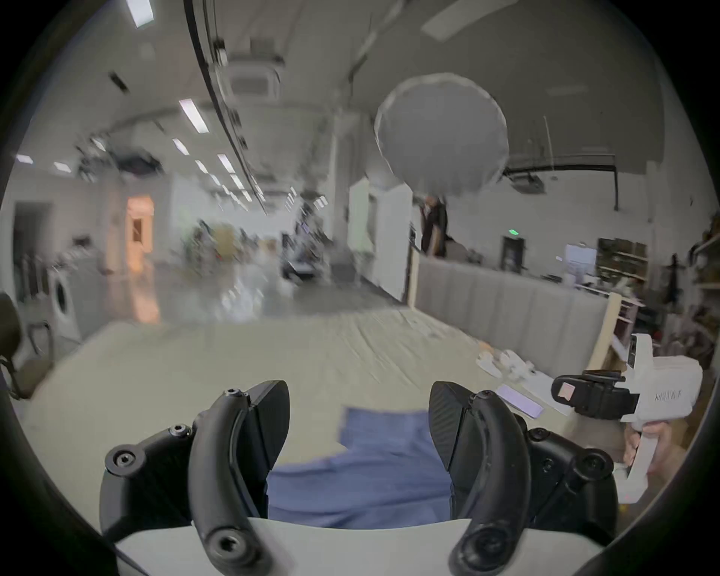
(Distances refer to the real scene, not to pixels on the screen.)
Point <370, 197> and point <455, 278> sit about 12.6 ft from each other.
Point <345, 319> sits 3.8 ft from the camera.
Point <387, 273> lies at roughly 12.1 ft from the camera.
